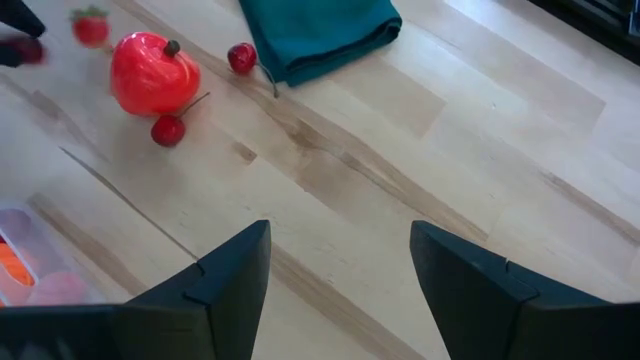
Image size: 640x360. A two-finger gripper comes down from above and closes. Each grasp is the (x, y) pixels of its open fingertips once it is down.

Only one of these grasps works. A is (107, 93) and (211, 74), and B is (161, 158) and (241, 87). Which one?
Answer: A

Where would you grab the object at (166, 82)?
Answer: [[113, 121], [207, 57]]

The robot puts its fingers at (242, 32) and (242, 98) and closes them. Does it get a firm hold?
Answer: Yes

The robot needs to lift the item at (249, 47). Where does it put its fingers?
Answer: [[244, 29], [245, 101]]

